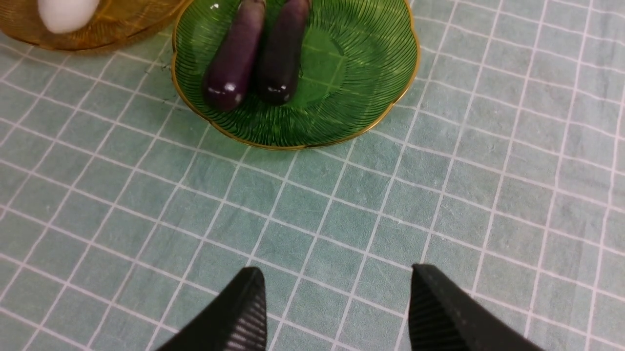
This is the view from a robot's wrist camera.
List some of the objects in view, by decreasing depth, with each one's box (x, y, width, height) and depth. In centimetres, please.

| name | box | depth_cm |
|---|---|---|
| amber glass bowl | [0, 0, 185, 54] | 51.1 |
| green glass bowl | [171, 0, 249, 150] | 48.5 |
| purple eggplant | [256, 0, 56, 106] | 43.1 |
| purple eggplant | [202, 0, 64, 112] | 42.7 |

